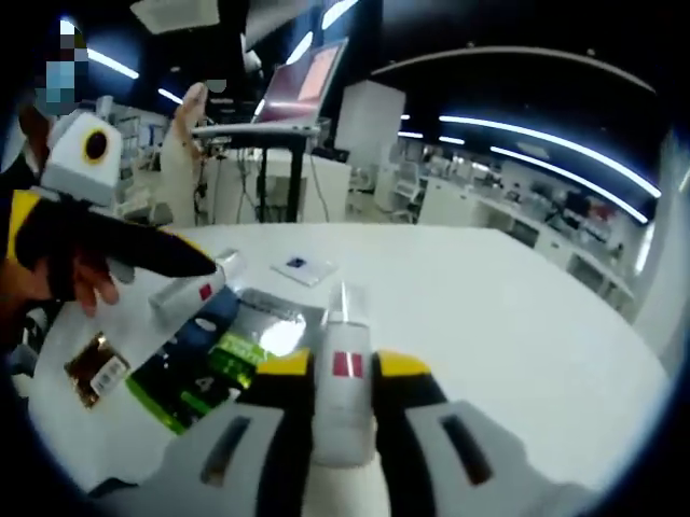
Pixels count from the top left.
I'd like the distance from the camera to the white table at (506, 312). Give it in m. about 0.26 meters
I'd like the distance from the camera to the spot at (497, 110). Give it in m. about 2.96 meters
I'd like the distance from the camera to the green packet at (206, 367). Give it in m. about 0.13 meters
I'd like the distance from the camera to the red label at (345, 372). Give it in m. about 0.11 meters
